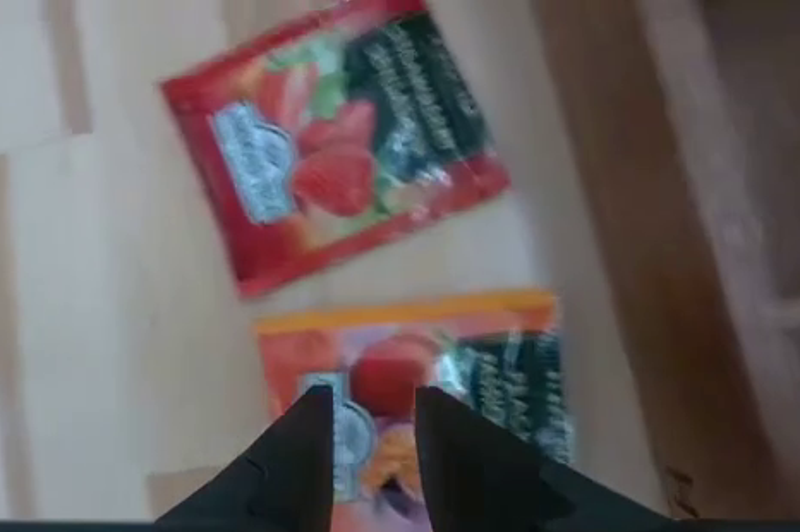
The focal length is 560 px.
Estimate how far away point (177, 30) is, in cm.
15.9
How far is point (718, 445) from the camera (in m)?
0.12
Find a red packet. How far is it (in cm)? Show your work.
Location: (328, 117)
Edges: (206, 187), (463, 80)
Span in the image = sqrt((463 - 206)^2 + (187 - 80)^2) = 278 px
Real span: about 7.3 cm
Depth = focal length * real span / span in the image = 560 * 7.3 / 278 = 14.7 cm
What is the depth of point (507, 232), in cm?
14.3
